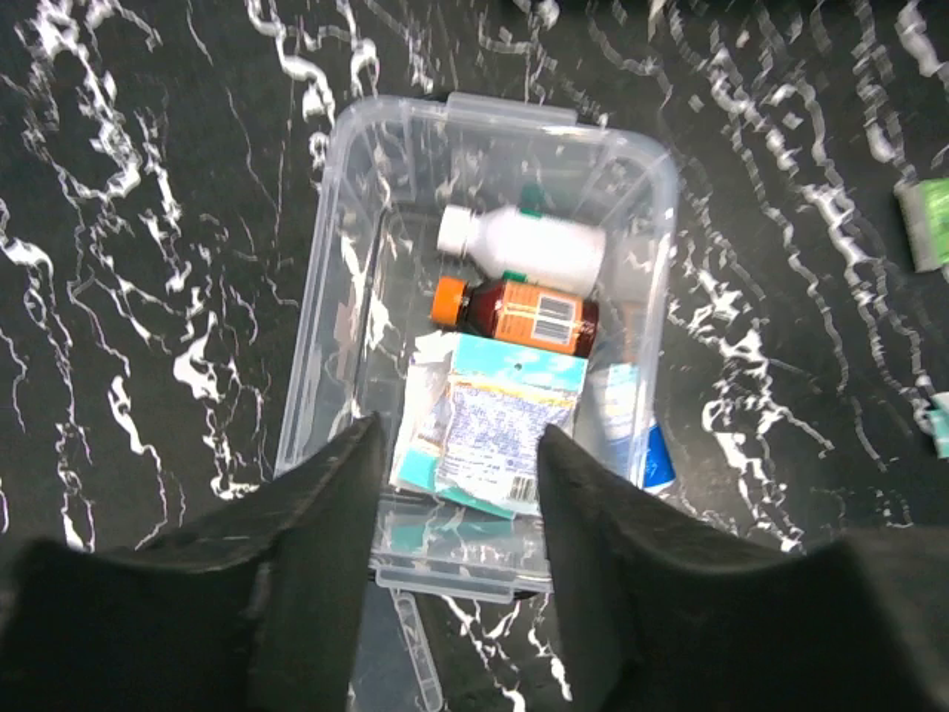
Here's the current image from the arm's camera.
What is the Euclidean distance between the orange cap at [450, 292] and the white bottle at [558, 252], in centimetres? About 6.9 cm
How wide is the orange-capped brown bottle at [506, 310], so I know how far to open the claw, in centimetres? About 3.6 cm
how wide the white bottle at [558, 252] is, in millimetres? About 36 mm
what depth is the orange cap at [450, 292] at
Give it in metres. About 0.353 m
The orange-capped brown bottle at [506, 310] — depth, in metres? About 0.342 m
